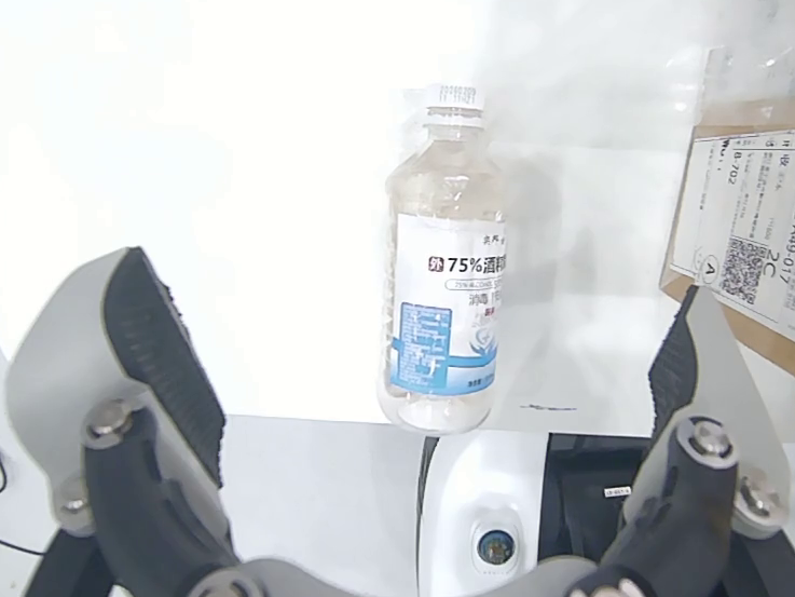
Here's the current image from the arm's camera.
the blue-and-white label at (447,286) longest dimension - 88 mm
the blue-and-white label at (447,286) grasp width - 52 mm
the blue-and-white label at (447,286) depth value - 252 mm
